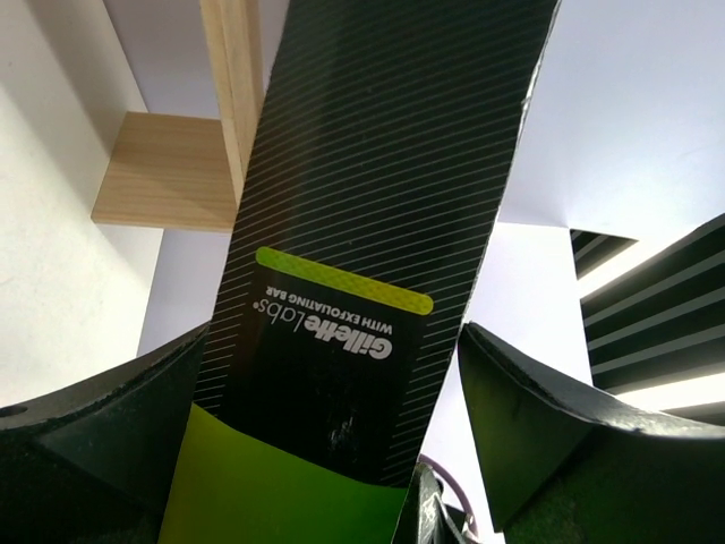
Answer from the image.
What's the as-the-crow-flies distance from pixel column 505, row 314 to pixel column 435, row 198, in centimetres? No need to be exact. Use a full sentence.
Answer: The distance from pixel column 505, row 314 to pixel column 435, row 198 is 96 centimetres.
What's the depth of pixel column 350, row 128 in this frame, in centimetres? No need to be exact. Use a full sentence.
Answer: In camera coordinates, pixel column 350, row 128 has a depth of 11 centimetres.
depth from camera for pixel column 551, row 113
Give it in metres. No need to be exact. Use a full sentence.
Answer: The estimated depth of pixel column 551, row 113 from the camera is 0.77 metres.
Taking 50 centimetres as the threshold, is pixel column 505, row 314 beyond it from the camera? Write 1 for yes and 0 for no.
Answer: 1
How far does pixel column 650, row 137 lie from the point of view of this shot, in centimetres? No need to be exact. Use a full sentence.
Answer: The distance between the lens and pixel column 650, row 137 is 80 centimetres.
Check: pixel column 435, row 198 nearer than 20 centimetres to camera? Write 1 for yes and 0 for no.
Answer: 1
